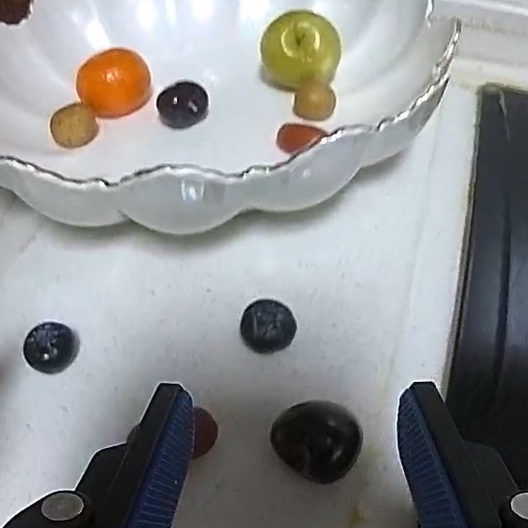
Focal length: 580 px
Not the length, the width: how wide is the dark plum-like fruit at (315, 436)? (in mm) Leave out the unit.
28
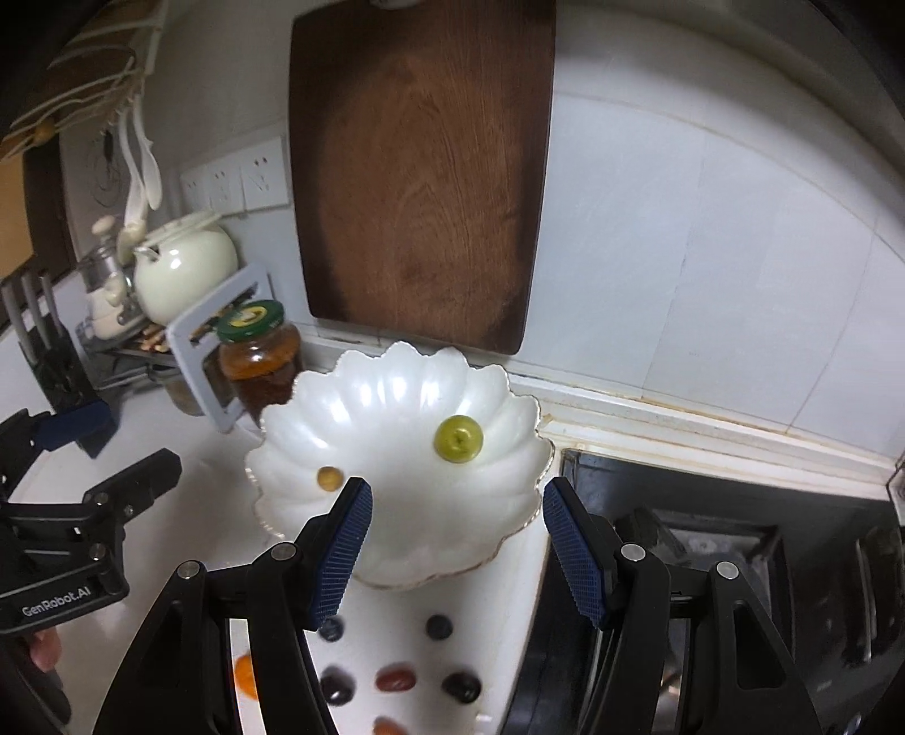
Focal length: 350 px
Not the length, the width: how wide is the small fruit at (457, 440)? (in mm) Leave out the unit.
48
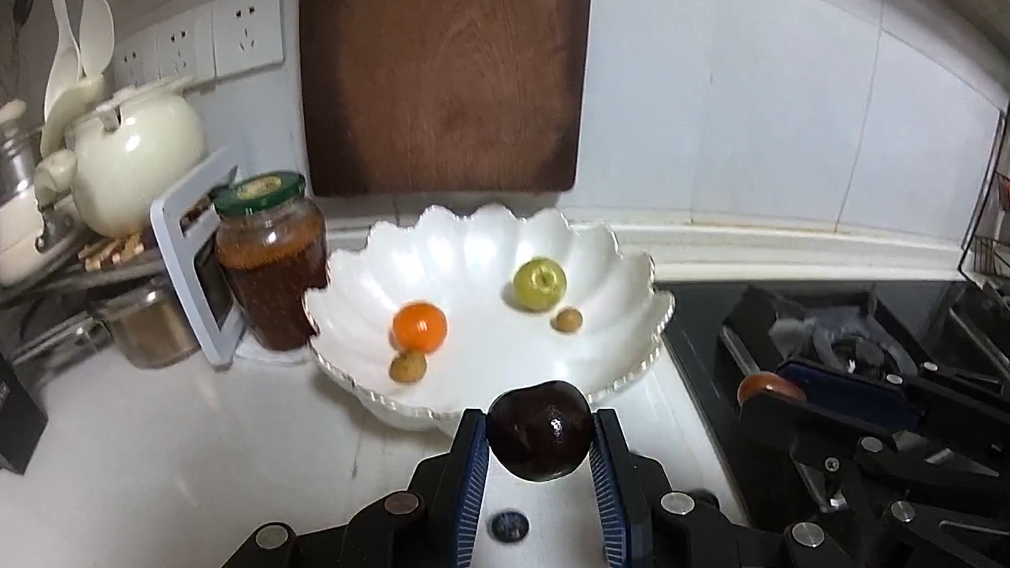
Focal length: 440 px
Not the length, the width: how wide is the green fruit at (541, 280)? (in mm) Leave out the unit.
47
